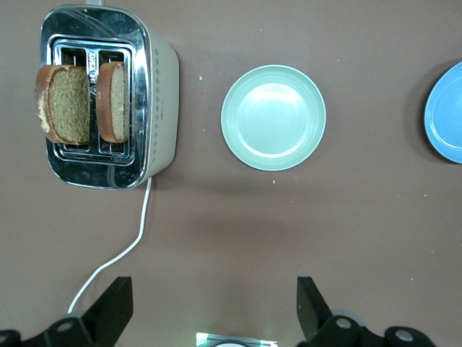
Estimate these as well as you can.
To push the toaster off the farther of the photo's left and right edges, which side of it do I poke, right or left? left
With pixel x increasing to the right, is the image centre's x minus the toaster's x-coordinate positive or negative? positive
